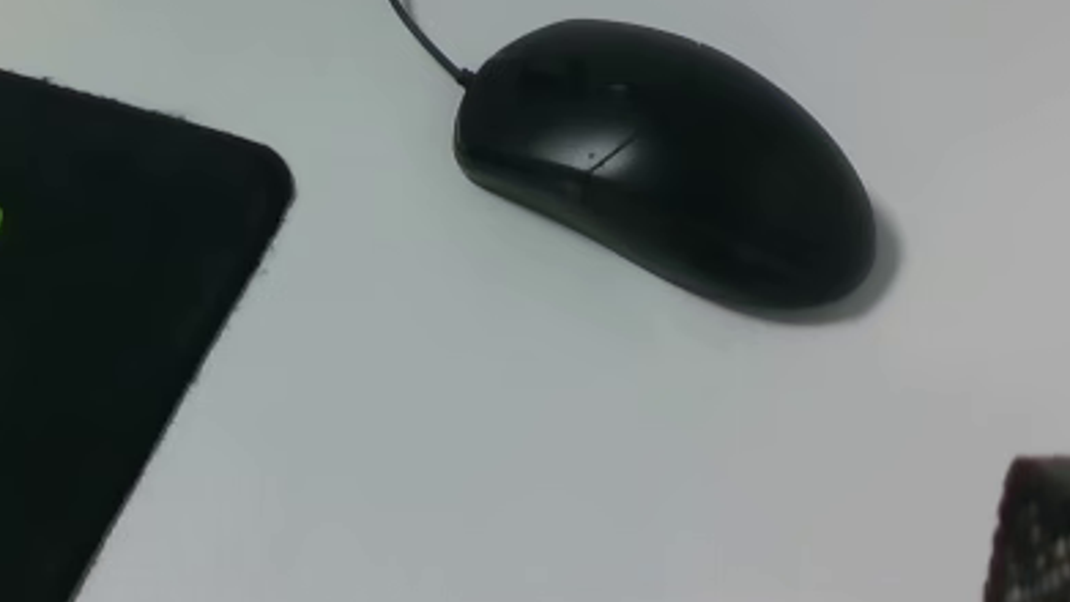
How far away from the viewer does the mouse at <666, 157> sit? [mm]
Looks like 414 millimeters.
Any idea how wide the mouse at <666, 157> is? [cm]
My estimate is 6.0 centimeters.
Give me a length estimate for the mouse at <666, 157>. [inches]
4.4 inches.
